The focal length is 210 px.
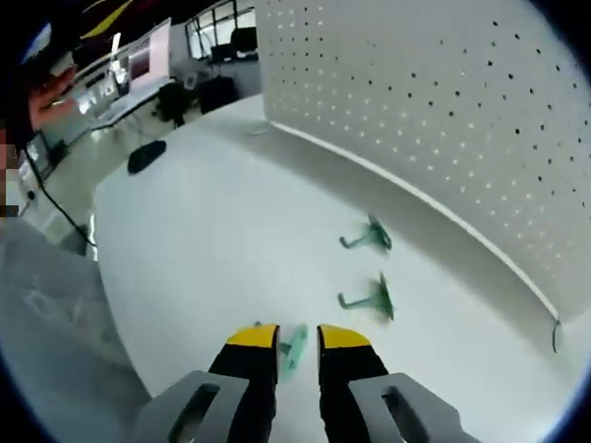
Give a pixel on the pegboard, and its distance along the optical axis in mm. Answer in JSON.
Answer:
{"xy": [452, 113], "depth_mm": 151}

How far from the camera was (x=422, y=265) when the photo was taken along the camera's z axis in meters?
0.185

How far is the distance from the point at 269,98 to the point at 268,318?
0.363 metres

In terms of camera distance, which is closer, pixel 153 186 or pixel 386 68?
pixel 386 68

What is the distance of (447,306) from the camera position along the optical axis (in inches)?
6.03

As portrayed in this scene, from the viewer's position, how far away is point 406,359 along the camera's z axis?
0.129 m

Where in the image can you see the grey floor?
(49, 289)

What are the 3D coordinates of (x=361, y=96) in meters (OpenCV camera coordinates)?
(0.084, -0.161, 0.223)

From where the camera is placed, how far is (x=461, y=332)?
133mm

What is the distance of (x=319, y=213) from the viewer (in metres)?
0.233

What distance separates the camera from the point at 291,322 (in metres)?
0.158

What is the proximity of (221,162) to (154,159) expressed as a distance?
6.88 inches

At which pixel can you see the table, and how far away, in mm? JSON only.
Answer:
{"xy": [206, 241], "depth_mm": 214}

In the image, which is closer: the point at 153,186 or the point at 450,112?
the point at 450,112

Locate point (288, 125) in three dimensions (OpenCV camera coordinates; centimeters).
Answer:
(-1.3, -17.7, 35.5)

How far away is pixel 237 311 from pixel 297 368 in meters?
0.071

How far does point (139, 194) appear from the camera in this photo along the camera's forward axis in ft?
0.900

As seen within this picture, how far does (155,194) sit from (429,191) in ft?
1.295

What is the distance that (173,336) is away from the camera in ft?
0.477

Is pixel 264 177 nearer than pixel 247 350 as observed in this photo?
No
